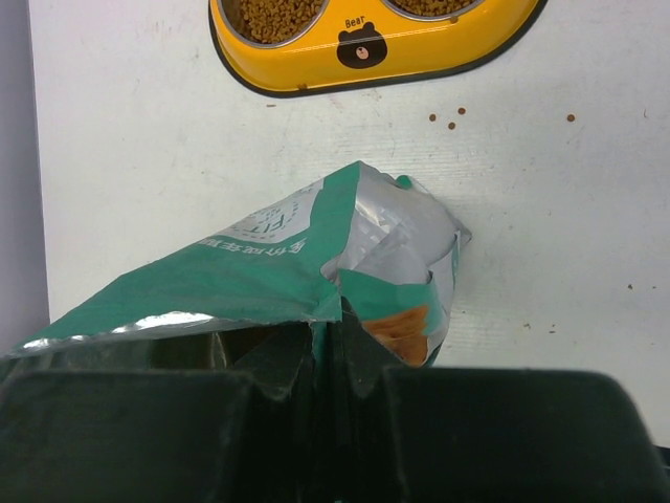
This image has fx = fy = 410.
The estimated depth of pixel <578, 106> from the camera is 0.387 m.
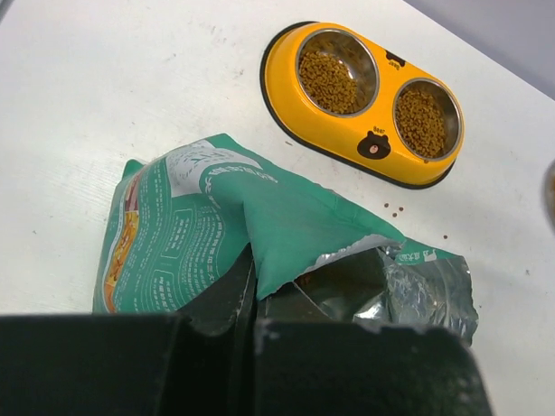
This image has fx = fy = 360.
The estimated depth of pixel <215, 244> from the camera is 0.160 m.
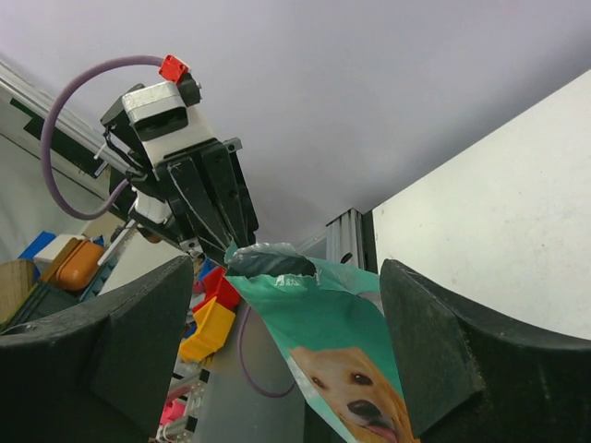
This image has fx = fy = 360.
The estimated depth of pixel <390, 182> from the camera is 0.850 m.
